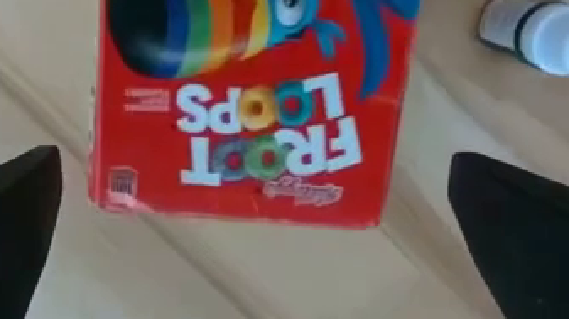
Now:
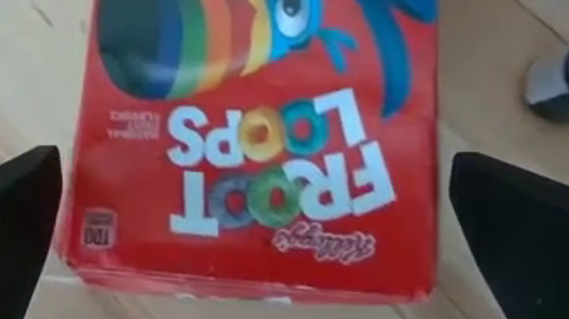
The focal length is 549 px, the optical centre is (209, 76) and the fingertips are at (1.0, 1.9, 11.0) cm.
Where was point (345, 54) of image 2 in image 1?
[334, 44]
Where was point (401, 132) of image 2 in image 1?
[373, 109]
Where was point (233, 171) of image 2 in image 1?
[233, 137]
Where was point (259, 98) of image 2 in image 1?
[256, 78]
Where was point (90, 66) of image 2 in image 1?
[105, 50]
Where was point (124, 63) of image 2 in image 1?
[135, 49]
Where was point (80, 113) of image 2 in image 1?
[98, 89]
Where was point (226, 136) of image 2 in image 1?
[227, 109]
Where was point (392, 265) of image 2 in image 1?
[353, 207]
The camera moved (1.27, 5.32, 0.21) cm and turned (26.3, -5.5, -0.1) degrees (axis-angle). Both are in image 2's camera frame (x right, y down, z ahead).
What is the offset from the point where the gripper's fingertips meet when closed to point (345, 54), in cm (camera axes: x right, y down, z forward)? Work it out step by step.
Same point in image 1: (334, 44)
Lens distortion: small
Corrected for the turn = (334, 44) rotated by (-26.3, 5.5, 0.1) degrees = (405, 312)
Disparity in y = 312 − 54 = 258 px
Pixels from centre = 312 − 76 = 236 px
Depth = (focal length × move down − pixels from centre × move ahead) ÷ disparity = (549 × 5.32 − 236 × 0.21) ÷ 258 = (2920.68 − 49.56) ÷ 258 = 2871.12 ÷ 258 = 11.1 cm
Right of the camera = (x − centre x) × depth ÷ focal length = (345 − 209) × 11.1 ÷ 549 = 2.7 cm
Down from the camera = (y − centre y) × depth ÷ focal length = (54 − 76) × 11.1 ÷ 549 = -0.4 cm
Offset = (right, down, depth) − fingertips = (2.7, -0.4, 11.1) − (1.0, 1.9, 11.0) = (1.7, -2.3, 0.1) cm
Would closing now pinch that exact spot? no
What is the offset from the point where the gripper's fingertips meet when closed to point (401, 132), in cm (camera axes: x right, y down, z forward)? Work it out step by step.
Same point in image 1: (373, 109)
Lens distortion: small
Corrected for the turn = (373, 109) rotated by (-26.3, 5.5, 0.1) degrees = (463, 397)
Disparity in y = 397 − 132 = 265 px
Pixels from centre = 397 − 76 = 321 px
Depth = (focal length × move down − pixels from centre × move ahead) ÷ disparity = (549 × 5.32 − 321 × 0.21) ÷ 265 = (2920.68 − 67.41) ÷ 265 = 2853.27 ÷ 265 = 10.8 cm
Right of the camera = (x − centre x) × depth ÷ focal length = (401 − 209) × 10.8 ÷ 549 = 3.8 cm
Down from the camera = (y − centre y) × depth ÷ focal length = (132 − 76) × 10.8 ÷ 549 = 1.1 cm
Offset = (right, down, depth) − fingertips = (3.8, 1.1, 10.8) − (1.0, 1.9, 11.0) = (2.8, -0.8, -0.2) cm
Would closing now pinch that exact spot? maybe
